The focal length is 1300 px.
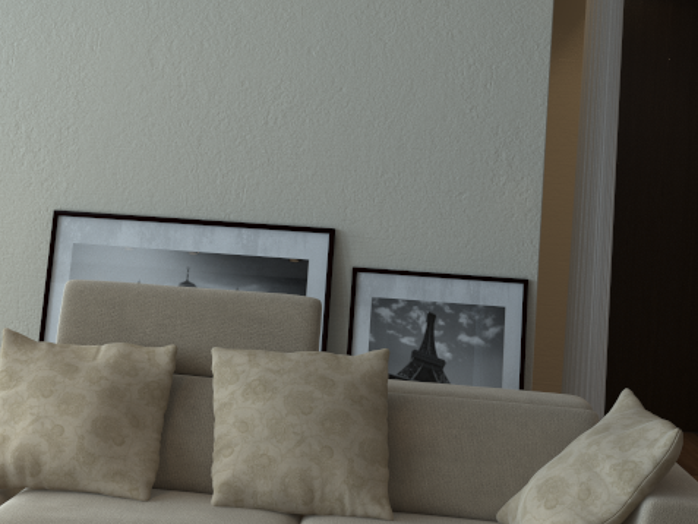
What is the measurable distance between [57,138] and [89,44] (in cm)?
42

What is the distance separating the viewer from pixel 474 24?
5.28 meters

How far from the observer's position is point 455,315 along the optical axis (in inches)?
208

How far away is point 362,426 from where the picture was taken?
360cm

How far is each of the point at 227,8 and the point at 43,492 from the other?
249 centimetres

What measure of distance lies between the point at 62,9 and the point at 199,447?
2.42 metres

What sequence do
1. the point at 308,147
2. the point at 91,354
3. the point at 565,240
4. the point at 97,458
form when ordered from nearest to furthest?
the point at 97,458 → the point at 91,354 → the point at 308,147 → the point at 565,240

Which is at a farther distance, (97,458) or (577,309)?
(577,309)

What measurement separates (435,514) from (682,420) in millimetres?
4985

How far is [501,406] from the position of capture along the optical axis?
3.79m

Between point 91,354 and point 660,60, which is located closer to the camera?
point 91,354

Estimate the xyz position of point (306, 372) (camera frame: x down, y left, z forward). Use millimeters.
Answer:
(307, 121, 3665)

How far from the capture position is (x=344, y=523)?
136 inches

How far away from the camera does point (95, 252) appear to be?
5327 mm

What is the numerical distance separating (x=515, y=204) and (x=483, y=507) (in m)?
1.90

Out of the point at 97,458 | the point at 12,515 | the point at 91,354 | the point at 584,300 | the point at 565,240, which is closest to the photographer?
the point at 12,515

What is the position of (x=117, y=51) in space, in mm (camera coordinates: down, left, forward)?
(-880, 968, 5342)

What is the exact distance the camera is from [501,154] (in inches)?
208

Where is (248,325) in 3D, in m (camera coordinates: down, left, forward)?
(0.19, 0.30, 3.86)

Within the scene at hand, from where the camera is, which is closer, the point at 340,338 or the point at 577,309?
the point at 340,338

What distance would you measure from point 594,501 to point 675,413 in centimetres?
531

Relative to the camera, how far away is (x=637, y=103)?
8.24 m

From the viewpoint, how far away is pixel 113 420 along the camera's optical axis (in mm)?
3579
